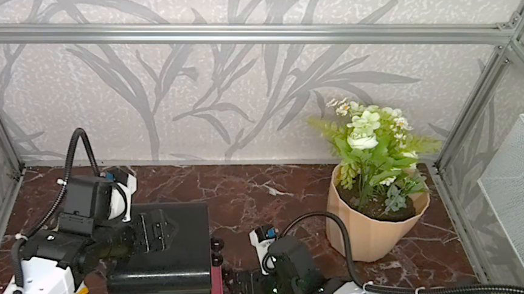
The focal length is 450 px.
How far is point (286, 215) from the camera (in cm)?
112.2
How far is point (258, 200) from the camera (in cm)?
115.5
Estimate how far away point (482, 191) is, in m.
0.908
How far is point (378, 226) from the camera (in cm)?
89.4
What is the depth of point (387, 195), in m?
0.955
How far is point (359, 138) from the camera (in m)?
0.856
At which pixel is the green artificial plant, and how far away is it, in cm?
(368, 143), 85.2 cm
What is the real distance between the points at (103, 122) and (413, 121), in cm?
81.4
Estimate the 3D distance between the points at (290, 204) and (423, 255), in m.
0.333
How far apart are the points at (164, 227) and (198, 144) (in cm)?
53.5
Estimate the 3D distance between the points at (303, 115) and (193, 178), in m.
0.333
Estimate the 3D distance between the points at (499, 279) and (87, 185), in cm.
96.9
